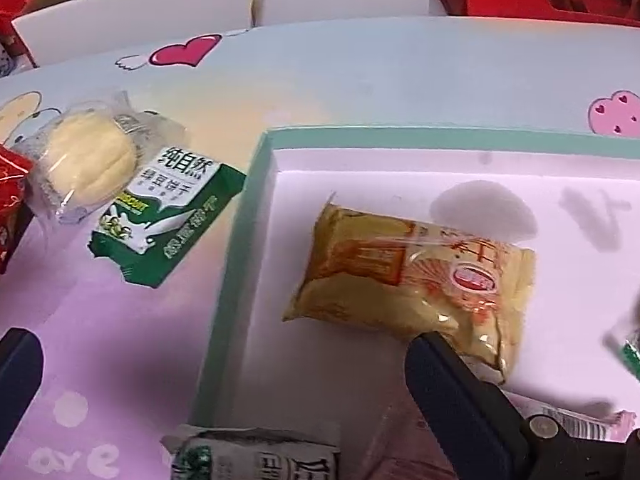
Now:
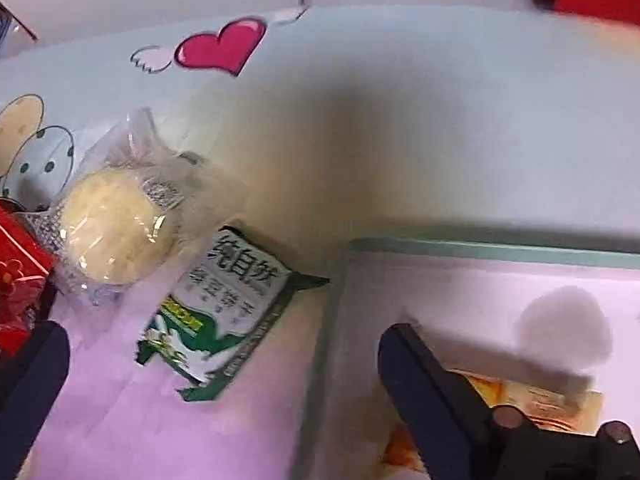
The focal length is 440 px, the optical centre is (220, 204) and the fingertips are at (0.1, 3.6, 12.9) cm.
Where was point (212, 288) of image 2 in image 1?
[159, 180]
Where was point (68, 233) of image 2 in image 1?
[48, 150]
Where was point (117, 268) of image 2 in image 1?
[82, 181]
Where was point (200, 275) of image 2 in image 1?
[150, 174]
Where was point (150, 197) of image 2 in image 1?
[117, 122]
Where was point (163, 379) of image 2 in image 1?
[111, 277]
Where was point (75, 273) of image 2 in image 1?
[47, 177]
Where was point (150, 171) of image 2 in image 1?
[119, 110]
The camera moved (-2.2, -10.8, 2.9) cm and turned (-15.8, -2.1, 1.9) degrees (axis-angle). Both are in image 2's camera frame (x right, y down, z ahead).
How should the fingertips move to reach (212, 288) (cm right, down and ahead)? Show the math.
Same point in image 1: (159, 180)
Lens distortion: small
Corrected for the turn = (159, 180) rotated by (15.8, 2.1, -1.9) degrees = (170, 56)
Disparity in y = 56 - 288 = -232 px
Pixels from centre = 56 - 204 = -148 px
Depth = (focal length * move down - pixels from centre * move ahead) / disparity = (440 * (-10.8) - (-148) * 2.9) / (-232) = (-4752 - (-429.2)) / (-232) = -4322.8 / (-232) = 18.6 cm
Right of the camera = (x - centre x) * depth / focal length = (212 - 220) * 18.6 / 440 = -0.3 cm
Down from the camera = (y - centre y) * depth / focal length = (288 - 204) * 18.6 / 440 = 3.6 cm
Offset = (right, down, depth) - fingertips = (-0.3, 3.6, 18.6) - (0.1, 3.6, 12.9) = (-0.4, 0.0, 5.7) cm
Between the fingers? no
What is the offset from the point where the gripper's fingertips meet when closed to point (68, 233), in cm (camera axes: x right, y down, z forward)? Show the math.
Same point in image 1: (48, 150)
Lens distortion: small
Corrected for the turn = (48, 150) rotated by (15.8, 2.1, -1.9) degrees = (51, 27)
Disparity in y = 27 - 233 = -206 px
Pixels from centre = 27 - 204 = -177 px
Depth = (focal length * move down - pixels from centre * move ahead) / disparity = (440 * (-10.8) - (-177) * 2.9) / (-206) = (-4752 - (-513.3)) / (-206) = -4238.7 / (-206) = 20.6 cm
Right of the camera ≈ -7.5 cm
Down from the camera ≈ 1.4 cm
Offset = (right, down, depth) - fingertips = (-7.5, 1.4, 20.6) - (0.1, 3.6, 12.9) = (-7.6, -2.2, 7.7) cm
Between the fingers? no
